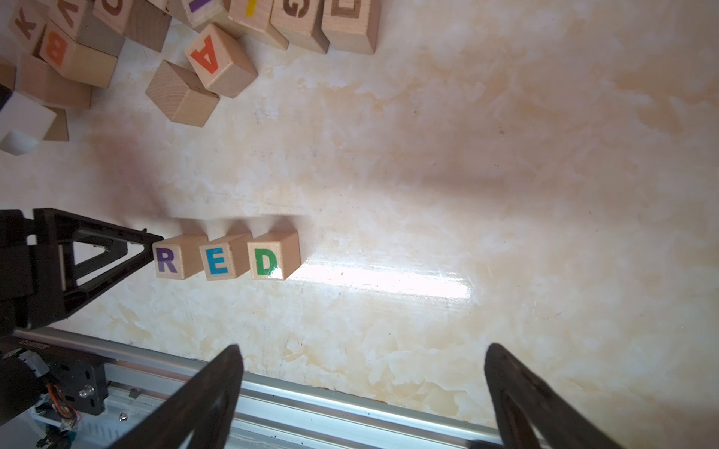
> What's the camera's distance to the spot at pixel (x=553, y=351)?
Roughly 193 millimetres.
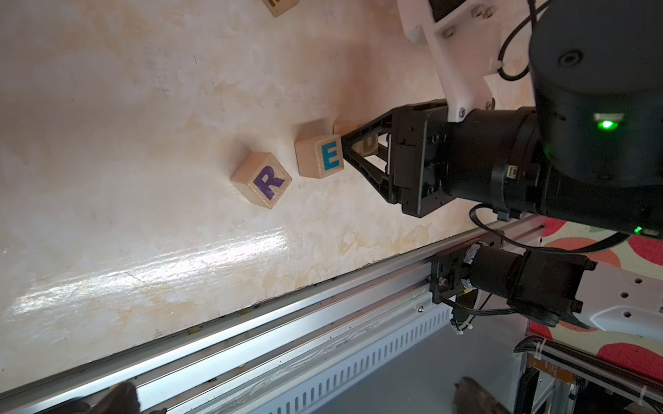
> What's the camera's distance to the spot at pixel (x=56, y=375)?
Roughly 173 millimetres.
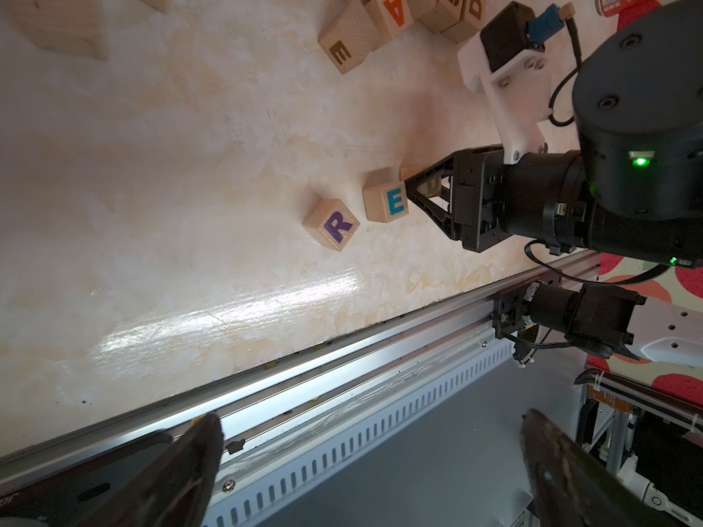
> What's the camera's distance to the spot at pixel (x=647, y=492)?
Roughly 1003 millimetres.
